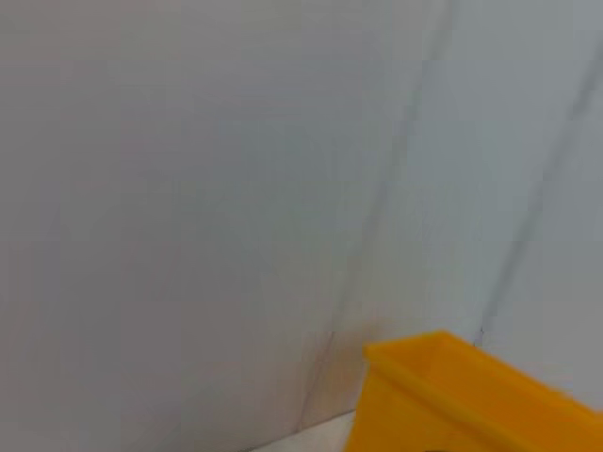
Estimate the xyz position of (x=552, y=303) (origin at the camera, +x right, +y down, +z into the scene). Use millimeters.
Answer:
(358, 105, 806)

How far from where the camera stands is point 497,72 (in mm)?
554

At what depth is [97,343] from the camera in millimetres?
346

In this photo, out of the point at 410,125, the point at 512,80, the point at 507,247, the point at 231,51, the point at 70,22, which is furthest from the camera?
the point at 507,247

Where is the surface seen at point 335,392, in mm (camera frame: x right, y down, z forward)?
(40, 159, 559)

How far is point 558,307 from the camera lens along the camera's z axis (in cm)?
80.2

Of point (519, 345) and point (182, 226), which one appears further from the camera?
point (519, 345)

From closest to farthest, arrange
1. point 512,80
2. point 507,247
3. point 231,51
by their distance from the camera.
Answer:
point 231,51
point 512,80
point 507,247

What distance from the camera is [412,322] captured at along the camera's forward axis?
61.7 cm

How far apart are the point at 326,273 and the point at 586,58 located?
455 millimetres

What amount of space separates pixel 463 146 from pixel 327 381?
10.26 inches

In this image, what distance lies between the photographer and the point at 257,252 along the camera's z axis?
1.350ft

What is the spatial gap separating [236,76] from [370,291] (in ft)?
0.874

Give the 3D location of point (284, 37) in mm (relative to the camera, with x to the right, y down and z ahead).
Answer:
(-7, -118, 354)

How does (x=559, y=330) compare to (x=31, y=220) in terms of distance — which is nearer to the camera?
(x=31, y=220)

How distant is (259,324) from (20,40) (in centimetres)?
26.3

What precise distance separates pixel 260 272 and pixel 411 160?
0.582 ft

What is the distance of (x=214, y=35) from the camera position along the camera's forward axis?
0.320 meters

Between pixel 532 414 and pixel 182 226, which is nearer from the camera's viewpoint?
pixel 182 226

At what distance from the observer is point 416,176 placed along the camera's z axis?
52.0cm

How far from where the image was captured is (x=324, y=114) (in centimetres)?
40.5

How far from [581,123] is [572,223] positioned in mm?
134

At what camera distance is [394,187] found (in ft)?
1.643
